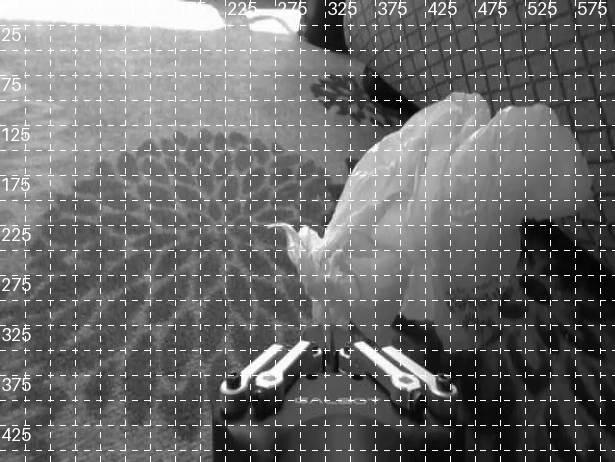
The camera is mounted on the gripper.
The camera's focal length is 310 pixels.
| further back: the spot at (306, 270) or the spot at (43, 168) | The spot at (43, 168) |
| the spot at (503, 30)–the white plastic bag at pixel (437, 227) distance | 30.8 centimetres |
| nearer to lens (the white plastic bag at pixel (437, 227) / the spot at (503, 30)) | The white plastic bag at pixel (437, 227) |
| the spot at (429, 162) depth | 22.8 centimetres |
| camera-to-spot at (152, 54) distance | 65.8 centimetres |
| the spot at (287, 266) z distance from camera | 34.7 centimetres |
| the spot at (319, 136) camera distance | 54.9 centimetres |
